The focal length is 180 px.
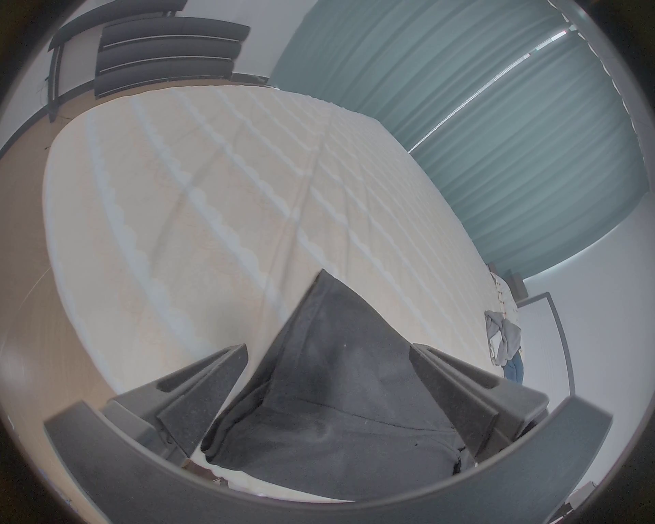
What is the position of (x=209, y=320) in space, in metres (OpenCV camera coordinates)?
(-0.088, 0.044, 0.115)

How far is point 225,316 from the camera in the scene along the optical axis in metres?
0.123

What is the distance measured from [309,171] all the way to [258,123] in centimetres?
13.3

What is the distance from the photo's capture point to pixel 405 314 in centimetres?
24.8

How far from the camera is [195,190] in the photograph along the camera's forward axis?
0.476 feet

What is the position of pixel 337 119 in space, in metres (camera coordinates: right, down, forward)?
(0.039, -0.476, 0.488)

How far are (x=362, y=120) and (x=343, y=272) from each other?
87.9 centimetres

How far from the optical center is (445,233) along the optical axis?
0.593 m

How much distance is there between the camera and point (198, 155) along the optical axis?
0.159 meters

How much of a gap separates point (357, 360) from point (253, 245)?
14.6 centimetres

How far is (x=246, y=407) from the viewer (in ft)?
0.312

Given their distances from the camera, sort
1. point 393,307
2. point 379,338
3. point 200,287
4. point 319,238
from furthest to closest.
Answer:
point 393,307 > point 319,238 > point 379,338 > point 200,287

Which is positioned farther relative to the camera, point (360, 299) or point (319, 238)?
point (319, 238)

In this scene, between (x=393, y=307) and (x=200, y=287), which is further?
(x=393, y=307)

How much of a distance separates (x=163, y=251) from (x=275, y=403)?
14.6 cm

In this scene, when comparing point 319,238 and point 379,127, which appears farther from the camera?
point 379,127

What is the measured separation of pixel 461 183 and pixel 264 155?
5.198ft

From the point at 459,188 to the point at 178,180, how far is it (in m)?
1.706

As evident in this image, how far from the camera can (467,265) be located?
649mm

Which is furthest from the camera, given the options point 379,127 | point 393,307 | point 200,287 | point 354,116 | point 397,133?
point 397,133

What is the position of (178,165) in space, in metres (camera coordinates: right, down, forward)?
(-0.160, -0.106, 0.141)

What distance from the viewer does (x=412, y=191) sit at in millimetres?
562

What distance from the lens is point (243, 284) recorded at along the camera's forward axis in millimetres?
141
